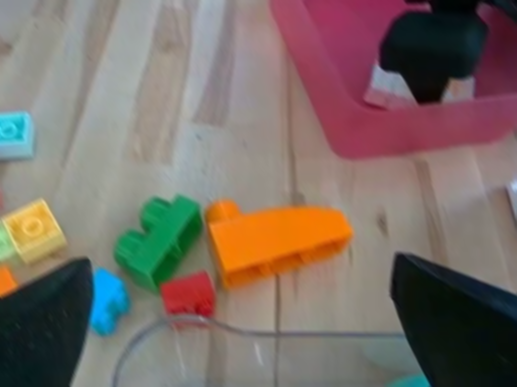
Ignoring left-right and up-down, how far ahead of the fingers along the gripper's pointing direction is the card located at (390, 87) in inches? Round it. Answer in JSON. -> {"estimate_in": 12}
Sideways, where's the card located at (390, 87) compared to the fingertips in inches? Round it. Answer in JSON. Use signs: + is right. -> {"right_in": 6}
